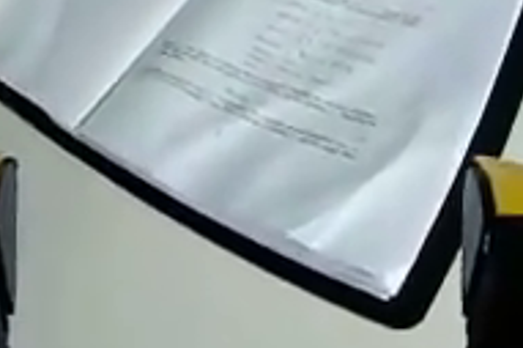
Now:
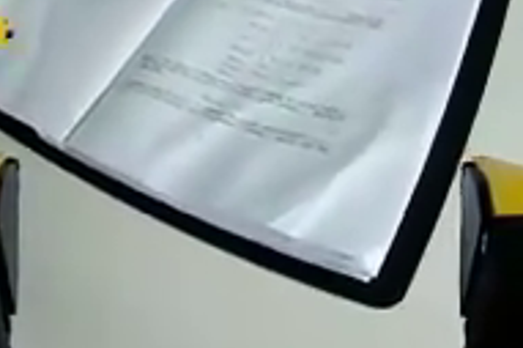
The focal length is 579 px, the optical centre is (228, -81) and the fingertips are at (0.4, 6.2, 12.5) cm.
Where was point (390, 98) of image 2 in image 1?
[424, 104]
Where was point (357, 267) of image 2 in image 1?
[377, 284]
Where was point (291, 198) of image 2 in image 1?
[313, 206]
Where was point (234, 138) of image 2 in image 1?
[255, 136]
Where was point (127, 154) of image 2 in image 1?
[141, 146]
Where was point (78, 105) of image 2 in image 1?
[93, 90]
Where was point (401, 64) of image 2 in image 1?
[437, 67]
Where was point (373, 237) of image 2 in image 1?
[397, 253]
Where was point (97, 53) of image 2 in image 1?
[117, 35]
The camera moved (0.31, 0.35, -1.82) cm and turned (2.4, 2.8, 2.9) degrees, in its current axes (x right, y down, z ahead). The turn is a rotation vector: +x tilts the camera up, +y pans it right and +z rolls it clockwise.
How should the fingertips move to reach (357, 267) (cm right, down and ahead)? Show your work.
Same point in image 1: (377, 284)
Lens distortion: too large to triangulate
Estimated depth: about 19.9 cm
Right of the camera: about 5.2 cm
Down from the camera: about 14.0 cm
From the fingertips = (right, down, depth) - fingertips = (5.2, 14.0, 19.9) - (0.4, 6.2, 12.5) = (4.8, 7.8, 7.4) cm
Would closing now pinch that exact spot? no
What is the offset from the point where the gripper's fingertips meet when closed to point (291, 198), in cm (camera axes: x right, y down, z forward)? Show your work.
Same point in image 1: (313, 206)
Lens distortion: noticeable, but triangulation still works here
Without the rotation = (313, 206) rotated by (-2.4, -2.8, -2.9) degrees = (301, 231)
Parallax in y = 231 - 198 = 33 px
Pixels from centre = 231 - (-81) = 312 px
Depth = (focal length * move down - pixels from centre * move ahead) / parallax = (579 * 0.35 - 312 * (-1.82)) / 33 = (202.65 - (-567.84)) / 33 = 770.49 / 33 = 23.3 cm
Right of the camera: about 2.8 cm
Down from the camera: about 12.3 cm
From the fingertips = (right, down, depth) - fingertips = (2.8, 12.3, 23.3) - (0.4, 6.2, 12.5) = (2.4, 6.1, 10.8) cm
Would closing now pinch that exact spot? no
